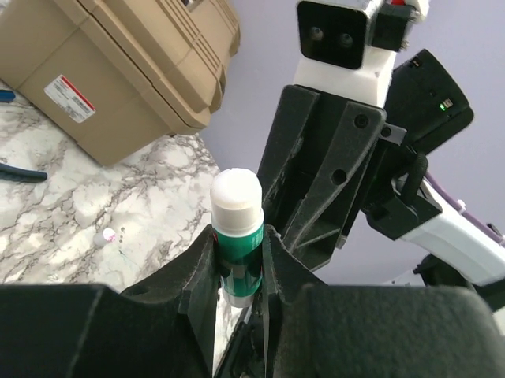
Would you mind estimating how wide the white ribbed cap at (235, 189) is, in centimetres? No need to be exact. Approximately 2 centimetres.
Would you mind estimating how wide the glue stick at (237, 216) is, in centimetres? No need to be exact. Approximately 2 centimetres.
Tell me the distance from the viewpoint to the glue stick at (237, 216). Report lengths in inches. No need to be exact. 4 inches, roughly.
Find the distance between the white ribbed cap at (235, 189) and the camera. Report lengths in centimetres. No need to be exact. It's 11 centimetres away.
